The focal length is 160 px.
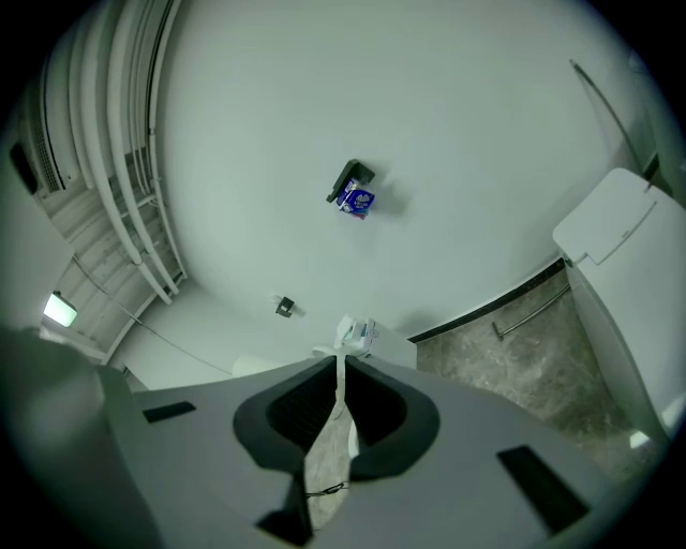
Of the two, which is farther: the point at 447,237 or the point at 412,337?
the point at 412,337

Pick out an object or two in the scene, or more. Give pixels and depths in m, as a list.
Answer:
- holder [346,177]: 0.510 m

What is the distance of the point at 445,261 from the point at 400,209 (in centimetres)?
33.1

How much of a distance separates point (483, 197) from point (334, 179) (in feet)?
1.924

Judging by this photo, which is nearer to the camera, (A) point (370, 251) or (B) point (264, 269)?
(A) point (370, 251)

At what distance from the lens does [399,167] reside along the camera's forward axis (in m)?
0.504

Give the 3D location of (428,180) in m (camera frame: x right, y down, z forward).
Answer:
(0.307, -0.344, 0.501)

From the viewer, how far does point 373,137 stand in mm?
458

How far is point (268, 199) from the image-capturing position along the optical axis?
2.445ft

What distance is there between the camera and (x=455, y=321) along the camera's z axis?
929 millimetres

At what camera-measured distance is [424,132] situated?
0.397 meters

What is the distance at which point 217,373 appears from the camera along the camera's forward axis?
5.048ft

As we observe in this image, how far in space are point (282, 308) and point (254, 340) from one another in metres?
1.136

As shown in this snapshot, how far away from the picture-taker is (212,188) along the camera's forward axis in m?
0.775

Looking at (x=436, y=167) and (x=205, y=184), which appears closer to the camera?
(x=436, y=167)

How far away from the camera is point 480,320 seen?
2.710ft

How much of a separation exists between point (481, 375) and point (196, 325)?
293.1 cm

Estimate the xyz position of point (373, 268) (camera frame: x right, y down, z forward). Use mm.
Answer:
(160, -36, 852)
